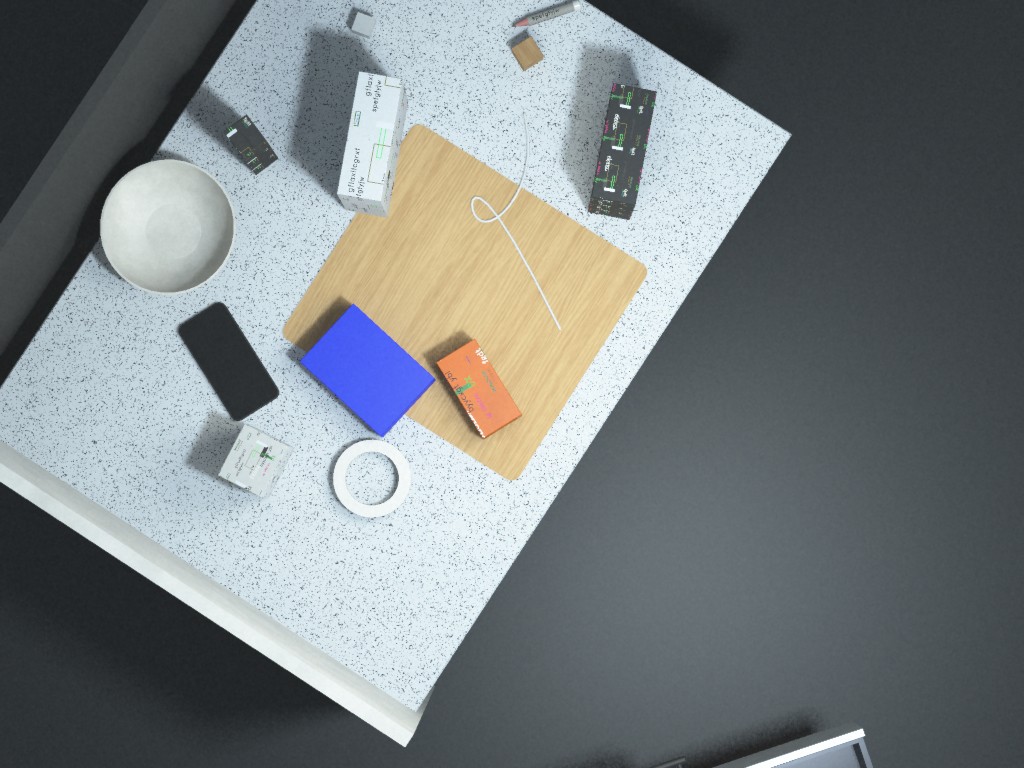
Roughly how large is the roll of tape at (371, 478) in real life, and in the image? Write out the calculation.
True size ≈ 10.8 cm
Opposite edges: (333, 478), (410, 478)
Size in the image = 410 - 333 = 77 px
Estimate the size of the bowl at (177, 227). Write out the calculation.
True size ≈ 18.9 cm
Opposite edges: (100, 227), (235, 227)
Size in the image = 235 - 100 = 135 px
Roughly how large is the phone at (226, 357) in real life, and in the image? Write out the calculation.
True size ≈ 15.9 cm
Opposite edges: (199, 314), (258, 409)
Size in the image = sqrt((258 - 199)^2 + (409 - 314)^2) = 112 px
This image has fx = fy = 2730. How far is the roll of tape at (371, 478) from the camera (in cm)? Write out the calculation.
Depth = focal length * true size / size in the image = 2730 * 10.8 / 77 = 382.9 cm
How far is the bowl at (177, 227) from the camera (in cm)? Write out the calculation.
Depth = focal length * true size / size in the image = 2730 * 18.9 / 135 = 382.2 cm
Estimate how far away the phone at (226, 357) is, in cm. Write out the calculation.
Depth = focal length * true size / size in the image = 2730 * 15.9 / 112 = 387.6 cm
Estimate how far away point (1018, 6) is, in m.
4.553
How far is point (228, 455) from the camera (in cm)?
373.1
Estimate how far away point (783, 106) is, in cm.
454.5
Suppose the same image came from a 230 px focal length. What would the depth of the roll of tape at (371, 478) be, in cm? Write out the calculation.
Depth = focal length * true size / size in the image = 230 * 10.8 / 77 = 32.3 cm
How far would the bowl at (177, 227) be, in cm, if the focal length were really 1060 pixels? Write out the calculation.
Depth = focal length * true size / size in the image = 1060 * 18.9 / 135 = 148.4 cm
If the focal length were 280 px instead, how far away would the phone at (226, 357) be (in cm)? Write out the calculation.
Depth = focal length * true size / size in the image = 280 * 15.9 / 112 = 39.8 cm
